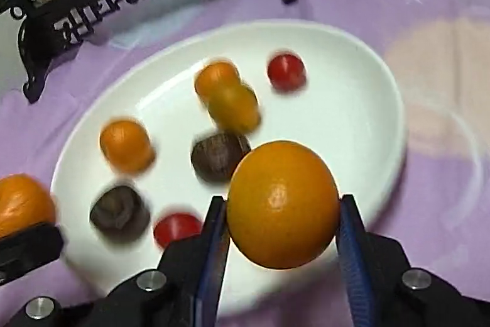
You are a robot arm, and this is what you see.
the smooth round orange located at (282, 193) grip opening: 34 mm
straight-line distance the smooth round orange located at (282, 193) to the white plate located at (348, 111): 163 mm
